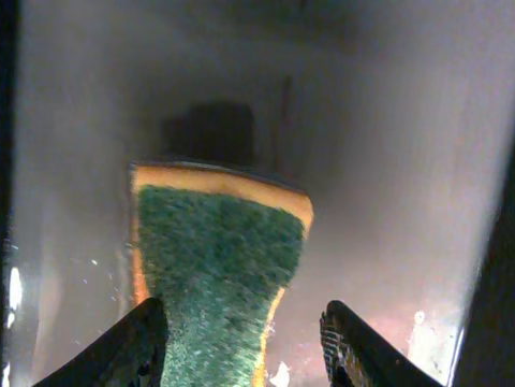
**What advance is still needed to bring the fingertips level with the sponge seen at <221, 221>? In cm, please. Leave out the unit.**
0.8

